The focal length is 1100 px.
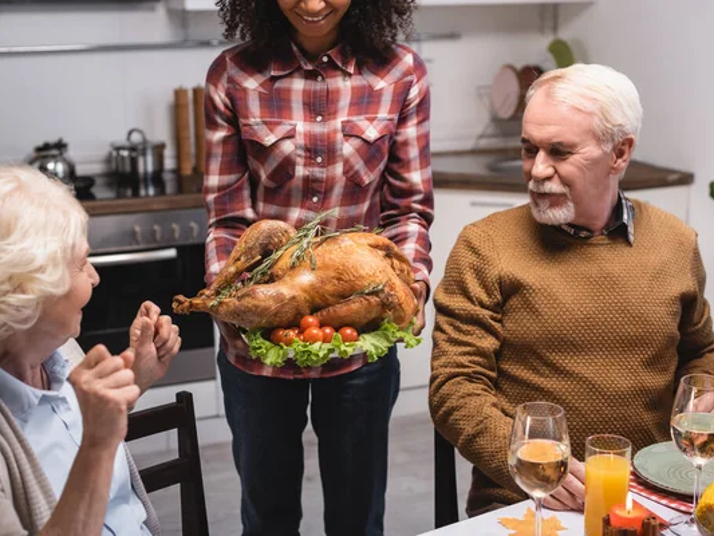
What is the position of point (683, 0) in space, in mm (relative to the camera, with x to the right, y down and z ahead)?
(1134, -927, 3825)

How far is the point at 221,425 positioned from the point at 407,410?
0.73 m

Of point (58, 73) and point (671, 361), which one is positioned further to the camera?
point (58, 73)

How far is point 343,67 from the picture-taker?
2.30 meters

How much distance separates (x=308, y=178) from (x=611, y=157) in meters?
0.62

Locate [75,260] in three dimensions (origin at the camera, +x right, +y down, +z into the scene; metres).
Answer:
(-0.38, -0.01, 1.50)

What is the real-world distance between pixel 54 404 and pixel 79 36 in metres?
2.61

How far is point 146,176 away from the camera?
3.90 meters

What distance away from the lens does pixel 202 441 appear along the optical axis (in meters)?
3.95

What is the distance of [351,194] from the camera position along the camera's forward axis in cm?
231

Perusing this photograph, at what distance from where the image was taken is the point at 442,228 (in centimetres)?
394

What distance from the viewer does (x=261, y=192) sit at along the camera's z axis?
2322 mm

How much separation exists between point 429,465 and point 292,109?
178 centimetres

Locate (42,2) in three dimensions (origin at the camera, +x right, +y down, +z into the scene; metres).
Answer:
(-1.10, -0.93, 3.84)

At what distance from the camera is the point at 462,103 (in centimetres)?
452

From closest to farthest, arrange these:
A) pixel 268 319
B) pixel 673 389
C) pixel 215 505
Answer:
pixel 268 319
pixel 673 389
pixel 215 505

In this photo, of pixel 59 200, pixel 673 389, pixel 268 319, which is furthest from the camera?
pixel 673 389

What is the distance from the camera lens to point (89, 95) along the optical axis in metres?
4.00

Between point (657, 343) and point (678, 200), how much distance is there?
6.25 feet

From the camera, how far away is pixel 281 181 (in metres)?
2.30

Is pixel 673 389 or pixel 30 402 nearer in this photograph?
pixel 30 402

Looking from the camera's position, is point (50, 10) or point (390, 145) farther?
point (50, 10)

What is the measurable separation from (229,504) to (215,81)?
162cm
